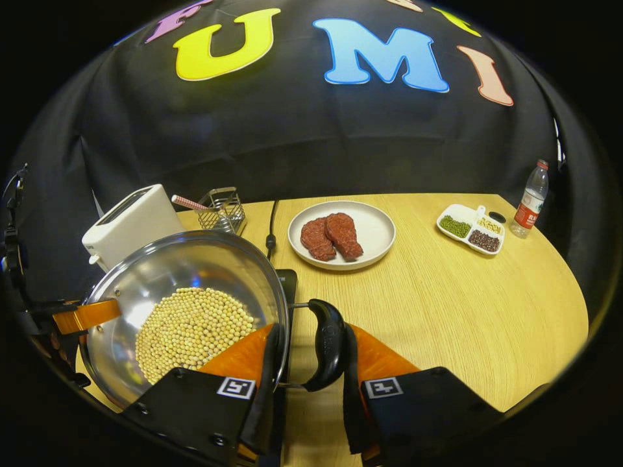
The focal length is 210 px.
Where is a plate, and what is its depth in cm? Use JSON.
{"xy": [372, 221], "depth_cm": 42.3}
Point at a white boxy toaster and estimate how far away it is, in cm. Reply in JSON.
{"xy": [141, 221], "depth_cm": 27.7}
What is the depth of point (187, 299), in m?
0.216
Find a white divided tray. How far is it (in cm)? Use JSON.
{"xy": [464, 215], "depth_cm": 39.4}
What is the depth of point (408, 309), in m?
0.259
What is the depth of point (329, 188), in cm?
55.8
